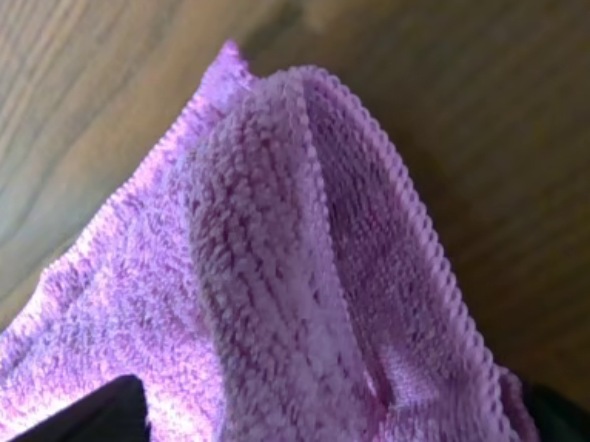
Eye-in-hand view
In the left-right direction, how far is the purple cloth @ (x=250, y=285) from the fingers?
1.5 cm left.
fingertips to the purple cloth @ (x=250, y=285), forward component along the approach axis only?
0.7 cm.
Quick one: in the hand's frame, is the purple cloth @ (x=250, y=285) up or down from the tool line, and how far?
2.6 cm up.
